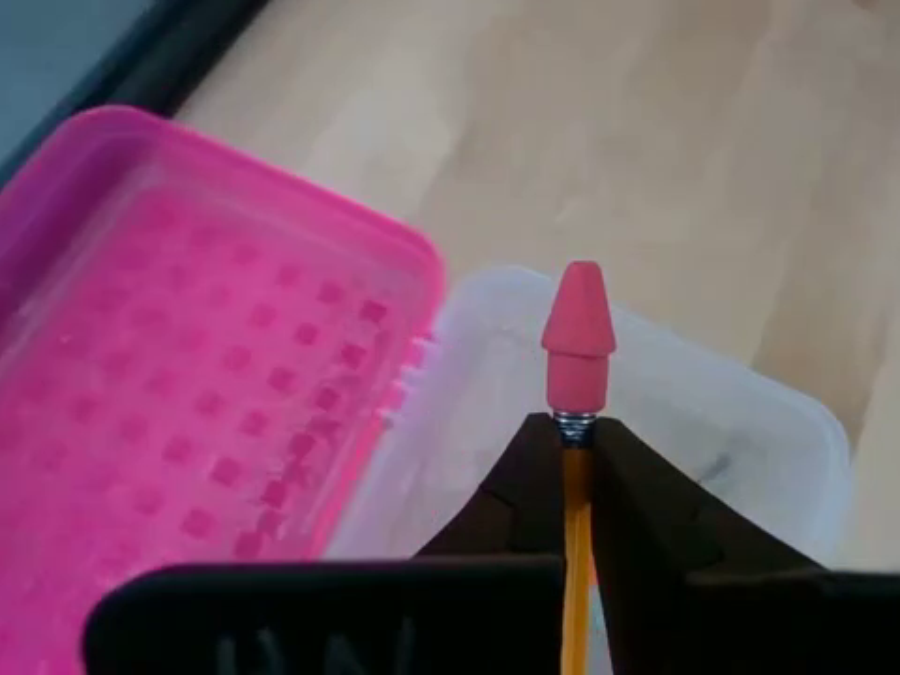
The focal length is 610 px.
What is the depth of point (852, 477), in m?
0.23
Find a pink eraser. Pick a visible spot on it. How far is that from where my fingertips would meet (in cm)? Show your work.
Where the fingertips would meet: at (582, 449), depth ≈ 11.0 cm
Pink eraser: at (578, 336), depth ≈ 9.7 cm
Ahead = object depth - fingertip depth = 9.7 - 11.0 = -1.3 cm
Right of the fingertips ≈ -0.2 cm
Down from the fingertips ≈ -2.0 cm
Total distance = √(ahead² + right² + down²) = √((-1.3)² + (-0.2)² + (-2.0)²) = 2.4 cm
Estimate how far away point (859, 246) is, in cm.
26.1
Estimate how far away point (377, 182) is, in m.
0.25
